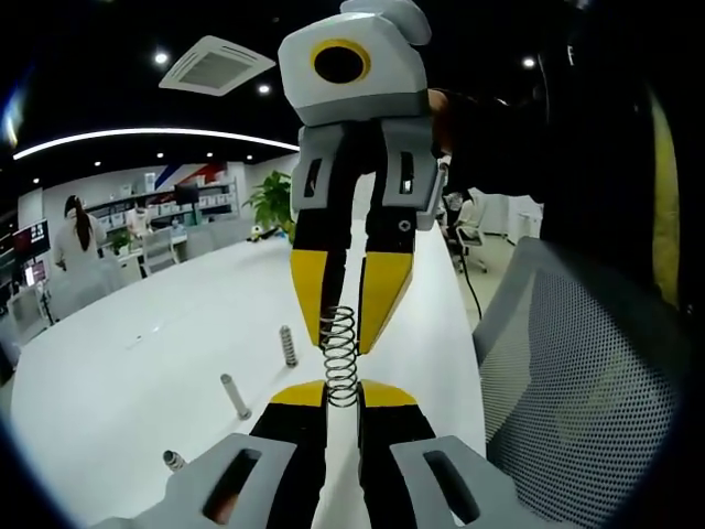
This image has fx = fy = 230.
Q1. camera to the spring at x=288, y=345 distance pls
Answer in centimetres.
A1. It's 27.6 centimetres away.

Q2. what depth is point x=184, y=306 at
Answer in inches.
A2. It's about 18.8 inches away.

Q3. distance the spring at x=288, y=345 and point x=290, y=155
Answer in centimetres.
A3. roughly 658.7 centimetres

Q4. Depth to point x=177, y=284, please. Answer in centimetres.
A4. Roughly 64.9 centimetres.

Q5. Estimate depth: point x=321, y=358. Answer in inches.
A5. It's about 11.8 inches away.

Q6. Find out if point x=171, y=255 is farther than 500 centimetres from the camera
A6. no

